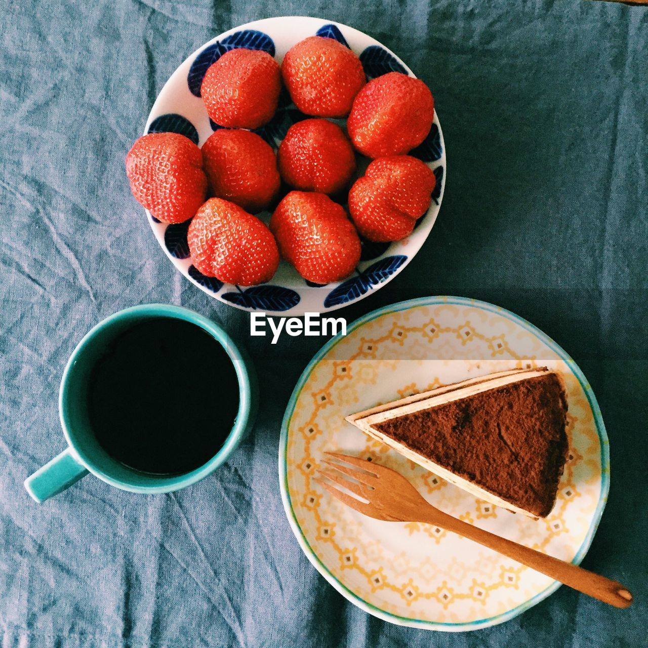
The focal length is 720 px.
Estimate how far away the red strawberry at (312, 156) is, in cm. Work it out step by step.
Edges: (277, 156), (354, 156)
Actual size: about 3.7 cm
Size in the image = 354 - 277 = 77 px
Distance = focal length * actual size / size in the image = 720 * 3.7 / 77 = 34.6 cm
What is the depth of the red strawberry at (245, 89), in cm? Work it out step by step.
Edges: (240, 48), (240, 128)
Actual size: about 3.8 cm
Size in the image = 128 - 48 = 80 px
Distance = focal length * actual size / size in the image = 720 * 3.8 / 80 = 34.2 cm
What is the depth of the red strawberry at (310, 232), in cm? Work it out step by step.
Edges: (316, 192), (316, 284)
Actual size: about 4.3 cm
Size in the image = 284 - 192 = 92 px
Distance = focal length * actual size / size in the image = 720 * 4.3 / 92 = 33.7 cm
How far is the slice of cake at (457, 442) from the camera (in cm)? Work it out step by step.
Edges: (346, 417), (557, 488)
Actual size: about 10.8 cm
Size in the image = sqrt((557 - 346)^2 + (488 - 417)^2) = 223 px
Distance = focal length * actual size / size in the image = 720 * 10.8 / 223 = 34.9 cm
